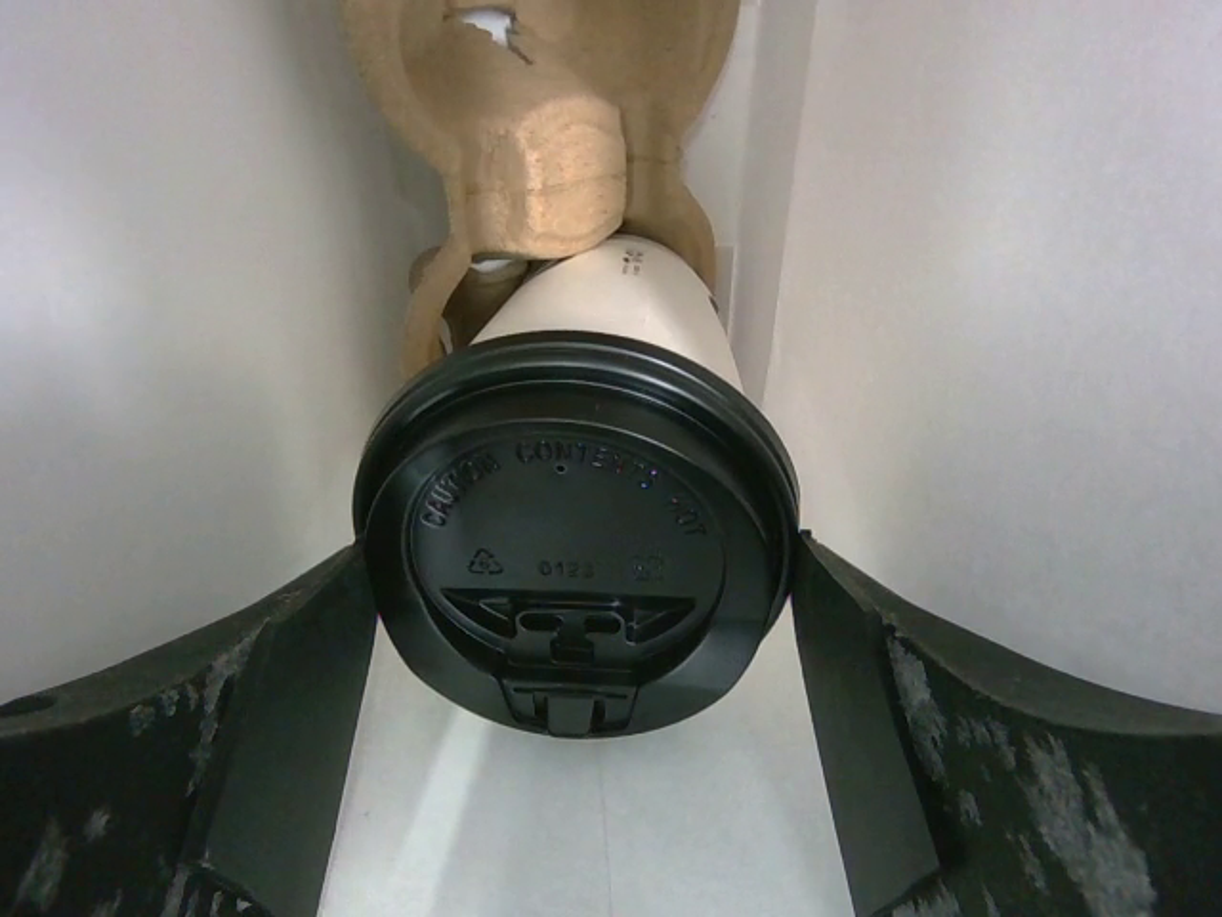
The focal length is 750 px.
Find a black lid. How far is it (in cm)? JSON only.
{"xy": [575, 507], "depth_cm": 13.2}
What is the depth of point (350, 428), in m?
0.263
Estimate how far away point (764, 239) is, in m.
0.255
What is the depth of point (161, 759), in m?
0.076
